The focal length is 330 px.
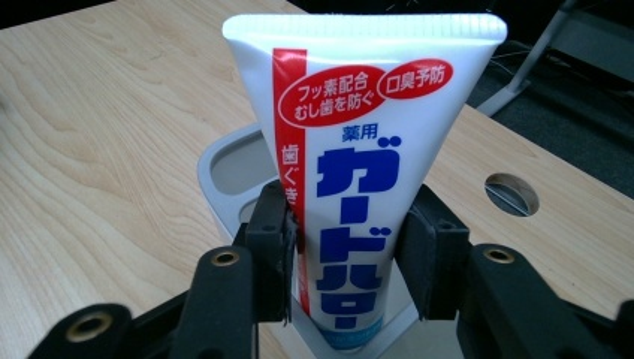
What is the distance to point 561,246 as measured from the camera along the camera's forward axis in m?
0.275

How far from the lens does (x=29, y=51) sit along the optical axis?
0.370 meters

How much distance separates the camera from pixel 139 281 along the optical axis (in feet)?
0.742

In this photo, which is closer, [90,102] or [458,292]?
[458,292]

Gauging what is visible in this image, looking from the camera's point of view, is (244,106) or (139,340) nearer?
(139,340)

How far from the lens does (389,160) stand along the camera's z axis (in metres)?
0.072

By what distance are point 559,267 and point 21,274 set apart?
403 mm

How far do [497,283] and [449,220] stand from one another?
0.059 ft

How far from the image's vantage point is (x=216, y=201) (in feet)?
0.454

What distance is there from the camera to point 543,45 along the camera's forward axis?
52.66 inches

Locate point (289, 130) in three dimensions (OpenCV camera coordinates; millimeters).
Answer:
(-6, -10, 69)

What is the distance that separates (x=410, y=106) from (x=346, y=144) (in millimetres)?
15

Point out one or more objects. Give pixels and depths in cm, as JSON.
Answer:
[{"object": "white toothpaste tube", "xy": [359, 150], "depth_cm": 7.0}, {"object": "grey holder", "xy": [225, 160], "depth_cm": 16.1}]

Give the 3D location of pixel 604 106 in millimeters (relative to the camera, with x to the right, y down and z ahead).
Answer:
(1376, -345, 1540)

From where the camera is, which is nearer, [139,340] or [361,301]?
[139,340]

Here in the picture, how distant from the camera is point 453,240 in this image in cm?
7.1

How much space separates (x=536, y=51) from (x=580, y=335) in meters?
1.693

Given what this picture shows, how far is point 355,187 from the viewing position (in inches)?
2.95
